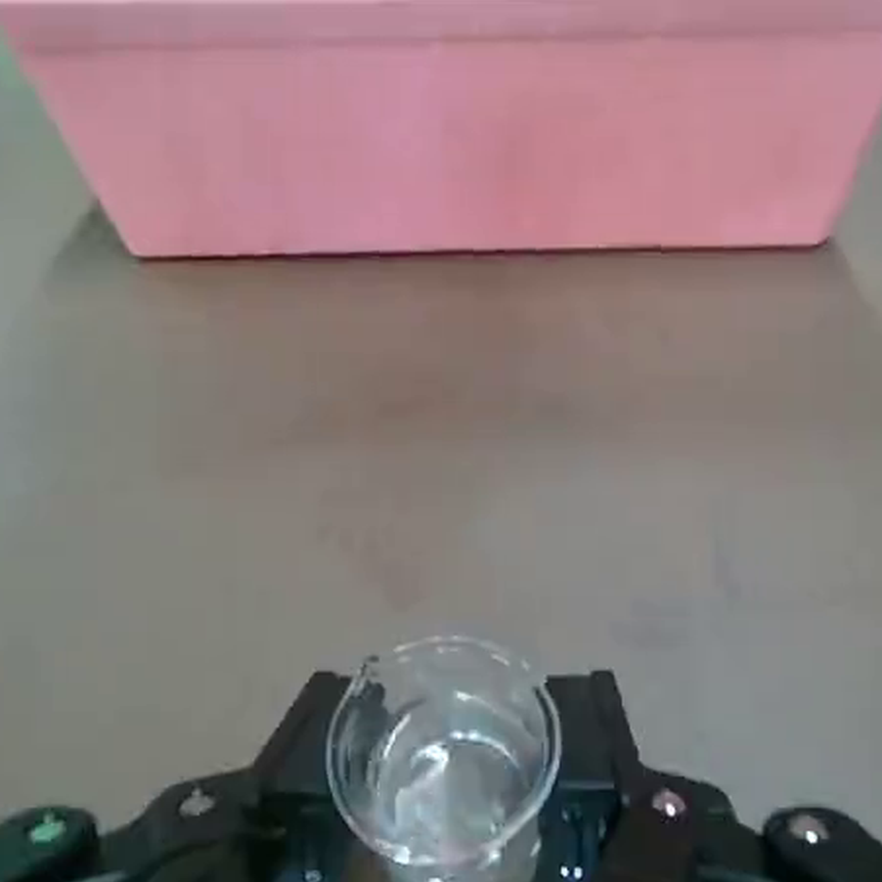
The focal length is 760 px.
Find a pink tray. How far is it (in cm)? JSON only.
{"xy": [245, 122], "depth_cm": 27.2}
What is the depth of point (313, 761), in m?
0.116
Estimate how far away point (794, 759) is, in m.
0.177
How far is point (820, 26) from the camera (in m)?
0.244
